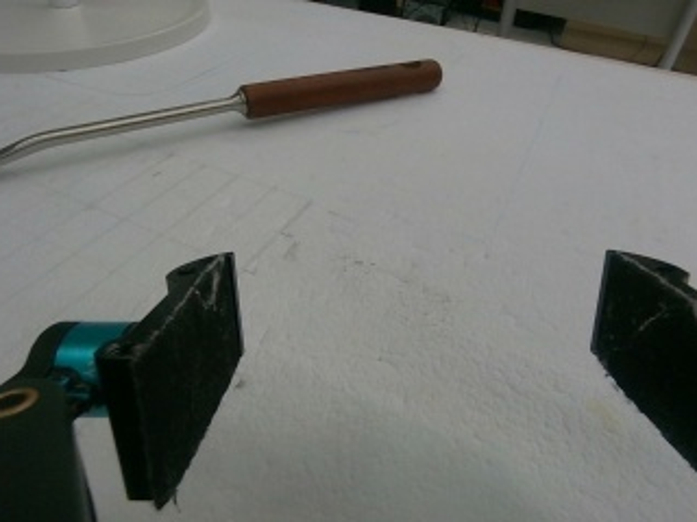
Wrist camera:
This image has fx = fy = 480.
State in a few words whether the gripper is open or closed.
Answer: It is open
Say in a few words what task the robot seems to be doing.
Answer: Possibly picking up a utensil
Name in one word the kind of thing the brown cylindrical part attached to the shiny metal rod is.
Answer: Handle
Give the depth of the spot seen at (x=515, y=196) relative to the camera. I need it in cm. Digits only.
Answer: 21.0
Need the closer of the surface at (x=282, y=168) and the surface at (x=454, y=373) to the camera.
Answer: surface at (x=454, y=373)
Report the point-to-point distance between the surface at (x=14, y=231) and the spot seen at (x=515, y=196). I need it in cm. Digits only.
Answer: 20.5
